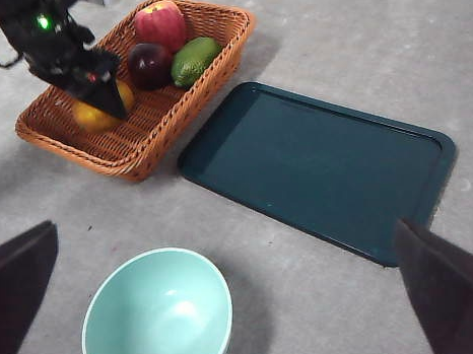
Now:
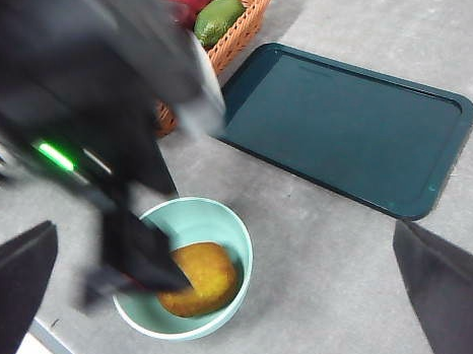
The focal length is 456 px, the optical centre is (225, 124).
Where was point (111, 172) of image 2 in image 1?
moved
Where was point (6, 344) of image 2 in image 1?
on the gripper
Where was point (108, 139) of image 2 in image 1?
moved
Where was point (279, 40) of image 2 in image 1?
[257, 78]
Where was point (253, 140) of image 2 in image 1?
[232, 184]
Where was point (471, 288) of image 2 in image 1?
on the gripper
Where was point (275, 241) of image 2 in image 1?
[257, 293]
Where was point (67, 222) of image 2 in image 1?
hidden
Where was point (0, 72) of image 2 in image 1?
moved
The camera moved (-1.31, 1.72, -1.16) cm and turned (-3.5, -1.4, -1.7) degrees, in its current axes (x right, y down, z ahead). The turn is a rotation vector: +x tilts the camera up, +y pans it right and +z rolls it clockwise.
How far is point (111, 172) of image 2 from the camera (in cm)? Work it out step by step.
Same point in image 1: it moved, so can't triangulate
Estimated depth ~ 23.7 cm
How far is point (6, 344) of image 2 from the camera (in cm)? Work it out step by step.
Same point in image 1: it moves with the camera, so can't triangulate
Estimated depth ~ 10.0 cm
